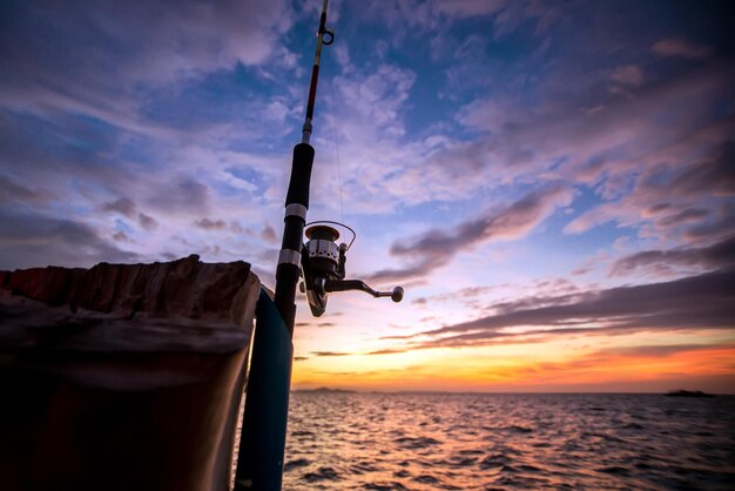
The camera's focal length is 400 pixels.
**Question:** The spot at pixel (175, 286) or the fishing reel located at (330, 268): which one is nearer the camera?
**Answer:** spot at pixel (175, 286)

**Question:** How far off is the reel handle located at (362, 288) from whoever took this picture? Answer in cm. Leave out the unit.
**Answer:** 50.0

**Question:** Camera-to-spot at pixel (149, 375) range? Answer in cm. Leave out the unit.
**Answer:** 21.1

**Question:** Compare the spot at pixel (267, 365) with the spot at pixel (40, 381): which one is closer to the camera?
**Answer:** spot at pixel (40, 381)

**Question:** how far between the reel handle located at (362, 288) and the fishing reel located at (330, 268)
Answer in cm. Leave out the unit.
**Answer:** 4.7

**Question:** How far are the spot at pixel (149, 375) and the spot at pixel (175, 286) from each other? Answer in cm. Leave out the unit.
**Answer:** 5.0

